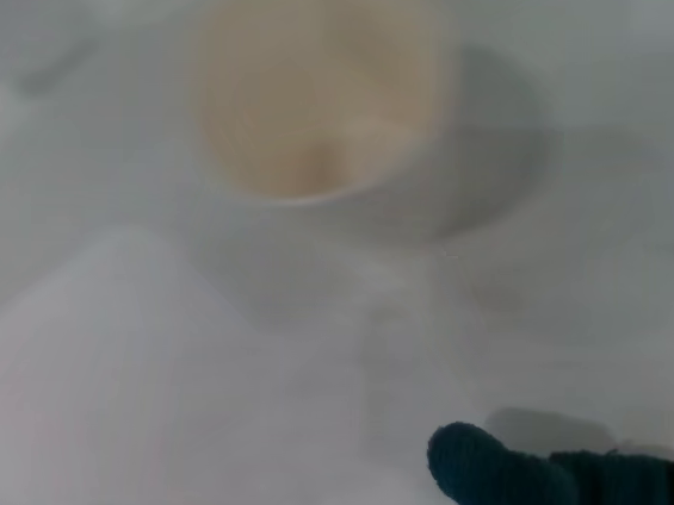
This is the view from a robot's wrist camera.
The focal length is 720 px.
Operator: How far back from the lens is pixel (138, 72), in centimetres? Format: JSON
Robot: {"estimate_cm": 32.2}
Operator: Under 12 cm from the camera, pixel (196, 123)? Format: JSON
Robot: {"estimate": false}
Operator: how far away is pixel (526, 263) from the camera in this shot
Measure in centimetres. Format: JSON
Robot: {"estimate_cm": 24.6}
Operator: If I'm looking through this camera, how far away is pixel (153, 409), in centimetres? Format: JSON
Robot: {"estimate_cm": 27.7}
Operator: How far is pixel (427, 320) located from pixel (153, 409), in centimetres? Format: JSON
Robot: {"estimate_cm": 11.0}
